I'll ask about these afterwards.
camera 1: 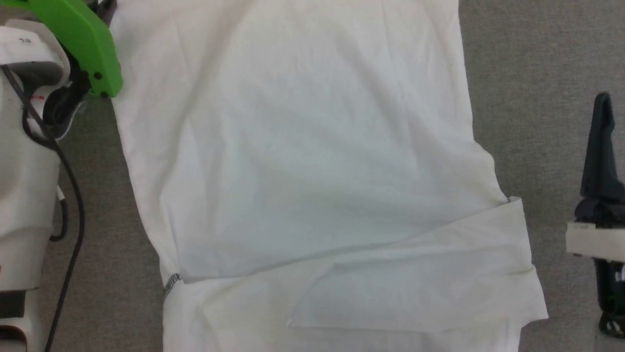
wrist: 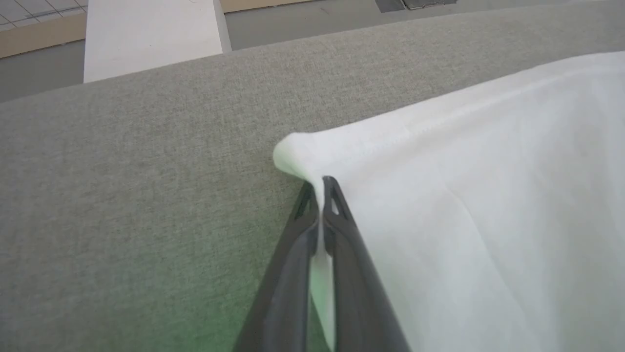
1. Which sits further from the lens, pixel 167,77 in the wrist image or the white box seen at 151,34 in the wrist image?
the white box seen at 151,34 in the wrist image
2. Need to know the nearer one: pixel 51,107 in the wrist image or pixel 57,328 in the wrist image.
pixel 57,328 in the wrist image
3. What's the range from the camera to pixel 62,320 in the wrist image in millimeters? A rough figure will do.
91 mm
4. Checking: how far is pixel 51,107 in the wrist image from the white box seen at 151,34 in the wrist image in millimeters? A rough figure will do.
360 mm
